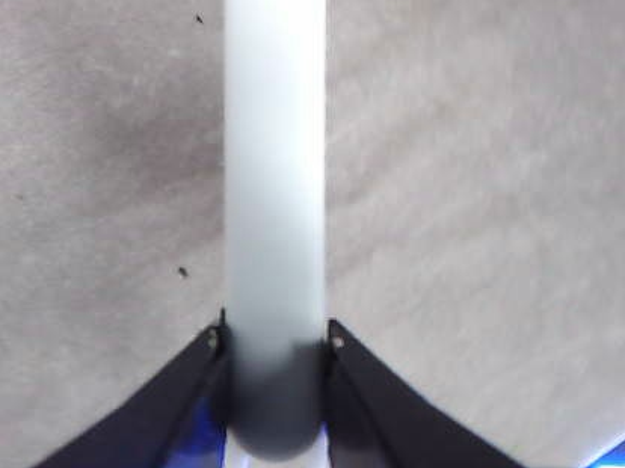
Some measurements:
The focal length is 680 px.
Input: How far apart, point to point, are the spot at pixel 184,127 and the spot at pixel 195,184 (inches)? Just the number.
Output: 1.1
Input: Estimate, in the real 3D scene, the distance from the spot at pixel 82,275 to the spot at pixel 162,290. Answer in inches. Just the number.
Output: 1.4
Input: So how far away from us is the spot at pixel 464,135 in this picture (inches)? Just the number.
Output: 12.3
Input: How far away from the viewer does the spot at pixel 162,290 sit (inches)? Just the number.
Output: 11.3
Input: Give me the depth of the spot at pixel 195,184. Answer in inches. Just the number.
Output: 11.7
